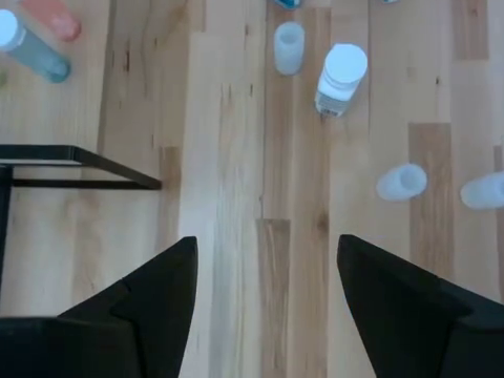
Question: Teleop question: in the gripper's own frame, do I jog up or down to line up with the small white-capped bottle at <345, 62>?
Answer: Up.

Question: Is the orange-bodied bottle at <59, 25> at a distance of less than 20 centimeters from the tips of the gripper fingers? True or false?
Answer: False.

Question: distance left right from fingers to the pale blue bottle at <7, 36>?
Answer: 16.3 centimeters left.

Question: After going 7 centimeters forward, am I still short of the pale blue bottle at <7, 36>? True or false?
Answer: True.

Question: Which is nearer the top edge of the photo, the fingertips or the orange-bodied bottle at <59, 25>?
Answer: The orange-bodied bottle at <59, 25>.

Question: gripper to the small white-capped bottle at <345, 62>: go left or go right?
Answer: Right.

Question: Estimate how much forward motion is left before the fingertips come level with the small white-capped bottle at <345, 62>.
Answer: Approximately 24.7 centimeters.

